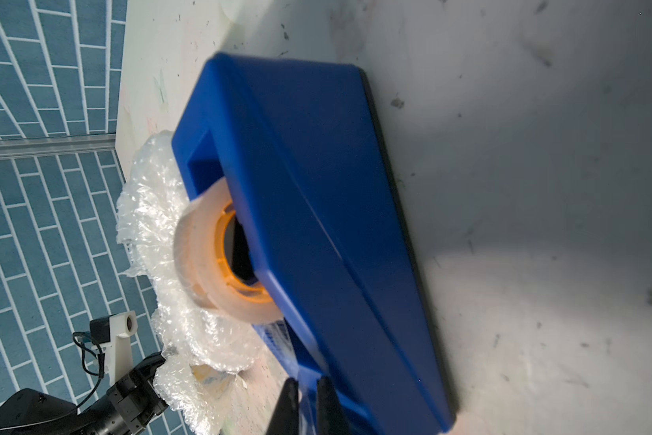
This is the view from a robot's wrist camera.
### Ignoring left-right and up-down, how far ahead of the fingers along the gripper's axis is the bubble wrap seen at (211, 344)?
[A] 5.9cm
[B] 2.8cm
A

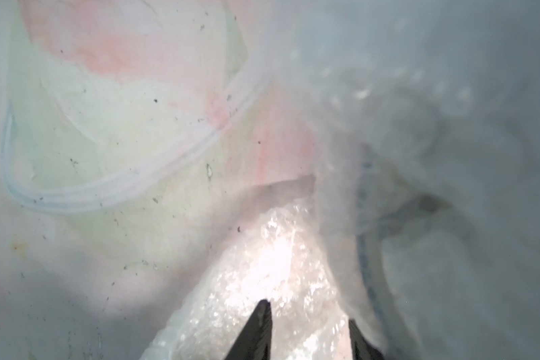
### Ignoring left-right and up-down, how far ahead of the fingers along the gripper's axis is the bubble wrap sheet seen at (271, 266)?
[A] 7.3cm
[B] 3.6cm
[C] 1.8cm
B

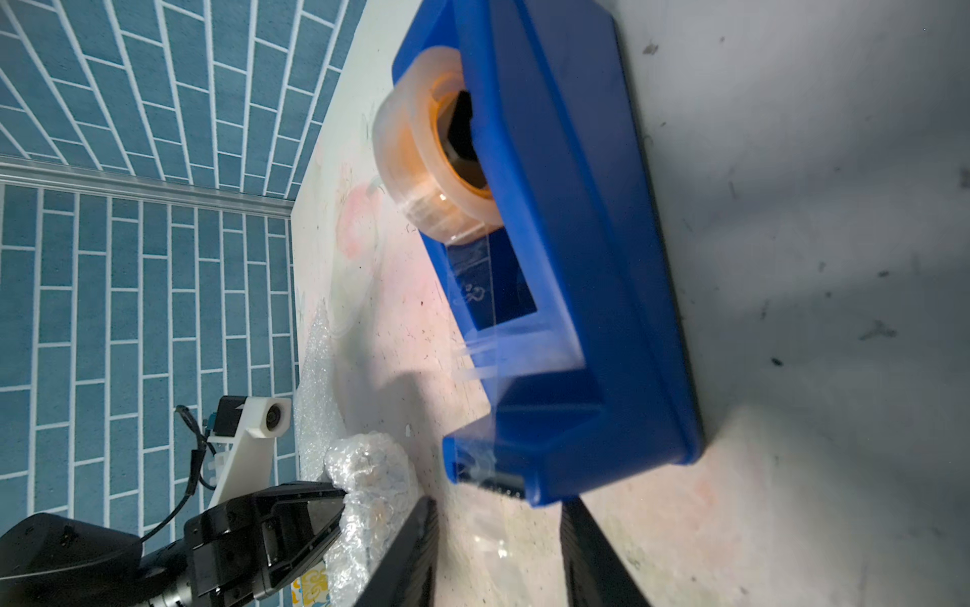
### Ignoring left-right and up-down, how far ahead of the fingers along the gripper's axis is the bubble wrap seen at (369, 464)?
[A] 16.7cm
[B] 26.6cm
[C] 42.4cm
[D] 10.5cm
D

